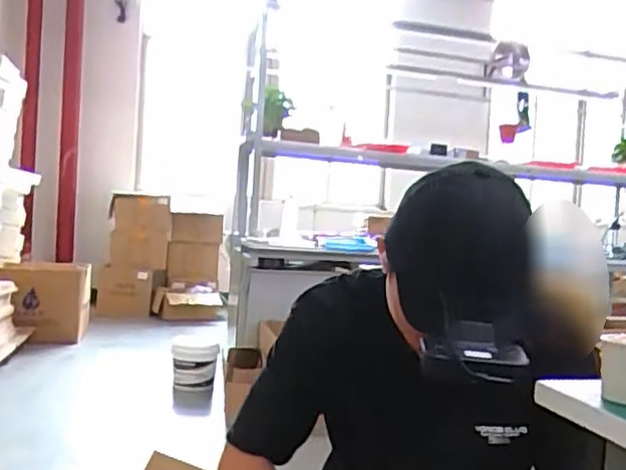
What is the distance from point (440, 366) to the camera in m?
0.909

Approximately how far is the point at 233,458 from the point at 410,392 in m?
0.268

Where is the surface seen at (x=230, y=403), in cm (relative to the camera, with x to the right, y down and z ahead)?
(-34.9, 71.0, 277.5)

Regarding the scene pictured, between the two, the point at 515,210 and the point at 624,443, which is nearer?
the point at 624,443

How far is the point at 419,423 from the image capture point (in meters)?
0.975

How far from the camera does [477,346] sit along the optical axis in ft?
2.125

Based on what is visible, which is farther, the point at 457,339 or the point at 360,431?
the point at 360,431

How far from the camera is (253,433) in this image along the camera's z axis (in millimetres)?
1033

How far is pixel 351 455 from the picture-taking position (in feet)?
3.360

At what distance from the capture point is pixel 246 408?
1.010 metres

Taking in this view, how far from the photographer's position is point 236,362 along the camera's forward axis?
114.99 inches

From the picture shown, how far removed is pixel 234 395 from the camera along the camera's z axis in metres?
2.740

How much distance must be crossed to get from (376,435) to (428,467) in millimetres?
100

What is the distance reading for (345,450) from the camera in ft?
3.336

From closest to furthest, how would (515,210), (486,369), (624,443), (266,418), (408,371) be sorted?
(624,443), (486,369), (515,210), (408,371), (266,418)

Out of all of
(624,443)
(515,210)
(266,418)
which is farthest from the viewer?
(266,418)

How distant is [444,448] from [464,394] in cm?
11.1

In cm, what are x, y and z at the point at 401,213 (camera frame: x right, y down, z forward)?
(11.0, -2.7, 79.9)

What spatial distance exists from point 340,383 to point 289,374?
0.252ft

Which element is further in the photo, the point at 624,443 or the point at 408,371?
the point at 408,371

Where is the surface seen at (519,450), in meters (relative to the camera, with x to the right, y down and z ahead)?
(0.312, 0.326, 0.969)

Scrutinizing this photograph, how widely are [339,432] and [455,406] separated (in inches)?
7.38

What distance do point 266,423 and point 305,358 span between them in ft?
0.490
